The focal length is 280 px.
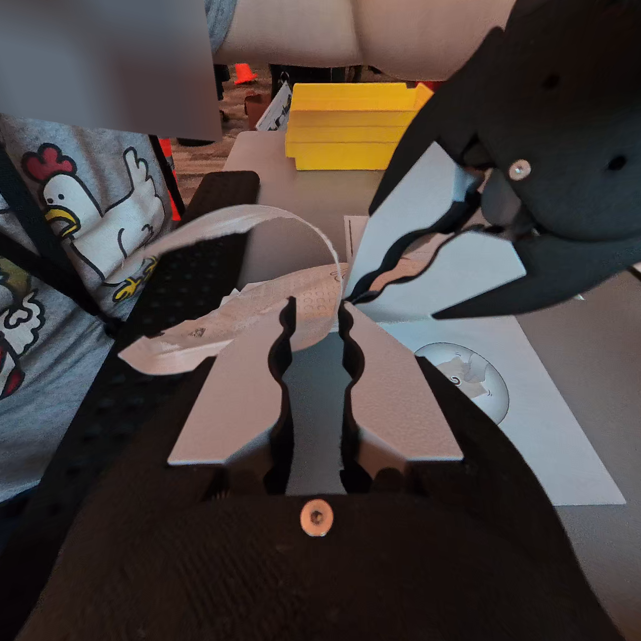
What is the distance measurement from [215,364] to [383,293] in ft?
0.285

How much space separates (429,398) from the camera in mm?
78

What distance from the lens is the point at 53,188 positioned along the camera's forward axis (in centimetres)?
21.9

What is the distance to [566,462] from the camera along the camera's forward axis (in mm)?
209

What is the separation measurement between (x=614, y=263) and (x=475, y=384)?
0.628ft

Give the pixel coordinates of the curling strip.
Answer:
(277, 216)

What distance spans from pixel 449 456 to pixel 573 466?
0.753 feet

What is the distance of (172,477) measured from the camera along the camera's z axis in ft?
0.196

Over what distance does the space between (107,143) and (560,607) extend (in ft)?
1.195

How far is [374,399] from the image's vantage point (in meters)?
0.078

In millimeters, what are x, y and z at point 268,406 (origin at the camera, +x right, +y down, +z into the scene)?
(-14, 24, 76)

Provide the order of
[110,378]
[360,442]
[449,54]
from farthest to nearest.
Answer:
[110,378]
[449,54]
[360,442]

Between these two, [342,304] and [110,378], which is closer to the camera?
[342,304]

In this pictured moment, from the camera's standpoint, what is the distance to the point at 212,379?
0.280 ft

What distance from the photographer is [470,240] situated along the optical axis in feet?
0.356

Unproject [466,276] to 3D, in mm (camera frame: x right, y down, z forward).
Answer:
(59, -17, 113)

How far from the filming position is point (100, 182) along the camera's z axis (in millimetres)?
247

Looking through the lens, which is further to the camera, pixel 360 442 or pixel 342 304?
pixel 342 304
